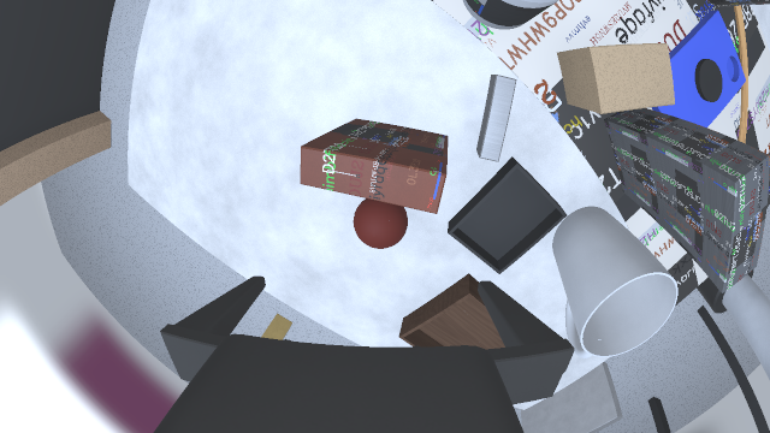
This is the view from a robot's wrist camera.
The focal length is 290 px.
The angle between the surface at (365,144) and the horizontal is 90 deg.
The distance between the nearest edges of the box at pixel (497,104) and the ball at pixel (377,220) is 6.9 centimeters.
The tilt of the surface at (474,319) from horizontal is 0 deg.
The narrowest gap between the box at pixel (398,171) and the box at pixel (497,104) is 2.3 centimeters.
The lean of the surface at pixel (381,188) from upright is 90 deg.
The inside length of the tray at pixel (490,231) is 7.1 centimeters.
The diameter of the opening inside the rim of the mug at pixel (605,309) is 7.4 centimeters.
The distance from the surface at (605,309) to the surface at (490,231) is 12.3 centimeters.
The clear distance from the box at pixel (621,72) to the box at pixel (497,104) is 4.1 centimeters.
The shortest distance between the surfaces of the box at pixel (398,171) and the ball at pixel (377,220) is 3.0 centimeters.
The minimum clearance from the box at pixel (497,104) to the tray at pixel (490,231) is 1.3 centimeters.
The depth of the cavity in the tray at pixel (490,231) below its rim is 1.6 centimeters.
